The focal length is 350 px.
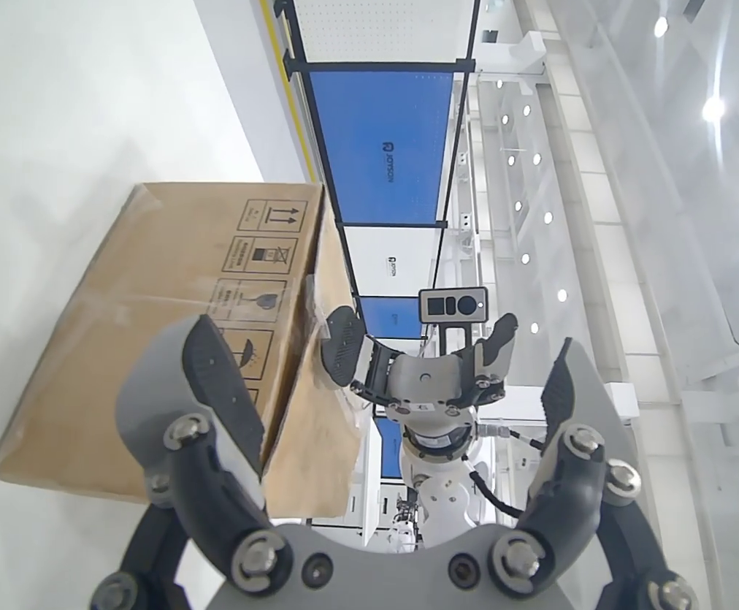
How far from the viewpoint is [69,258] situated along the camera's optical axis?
0.251m

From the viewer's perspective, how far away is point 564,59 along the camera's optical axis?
246.14 inches

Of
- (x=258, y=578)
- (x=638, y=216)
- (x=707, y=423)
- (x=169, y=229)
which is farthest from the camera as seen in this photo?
(x=638, y=216)

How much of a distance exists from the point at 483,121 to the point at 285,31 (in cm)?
642.0

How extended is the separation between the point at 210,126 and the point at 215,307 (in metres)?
0.286

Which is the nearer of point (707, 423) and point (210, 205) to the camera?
point (210, 205)

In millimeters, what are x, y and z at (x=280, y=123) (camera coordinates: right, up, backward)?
(-535, 1084, -2157)

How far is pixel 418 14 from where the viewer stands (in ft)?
6.358

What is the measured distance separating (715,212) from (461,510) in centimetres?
550.3

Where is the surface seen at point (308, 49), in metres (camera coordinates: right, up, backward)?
(-0.368, 1.531, -2.144)

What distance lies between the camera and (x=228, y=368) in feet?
0.359

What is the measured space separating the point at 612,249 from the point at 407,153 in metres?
4.068

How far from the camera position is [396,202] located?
3.171 metres

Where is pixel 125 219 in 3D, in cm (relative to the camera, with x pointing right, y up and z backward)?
(-19.4, 6.8, -28.6)

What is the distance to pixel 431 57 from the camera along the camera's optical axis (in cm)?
212.0

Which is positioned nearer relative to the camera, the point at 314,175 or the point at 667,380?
the point at 314,175

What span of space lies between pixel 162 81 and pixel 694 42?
6456 millimetres

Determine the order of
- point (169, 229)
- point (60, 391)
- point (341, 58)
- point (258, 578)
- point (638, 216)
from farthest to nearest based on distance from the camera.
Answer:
point (638, 216) > point (341, 58) > point (169, 229) > point (60, 391) > point (258, 578)

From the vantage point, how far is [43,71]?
0.228 metres

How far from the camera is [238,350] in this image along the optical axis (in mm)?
215

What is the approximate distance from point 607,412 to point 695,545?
585.2cm

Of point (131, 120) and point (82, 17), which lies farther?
point (131, 120)

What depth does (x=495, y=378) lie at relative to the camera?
234 mm
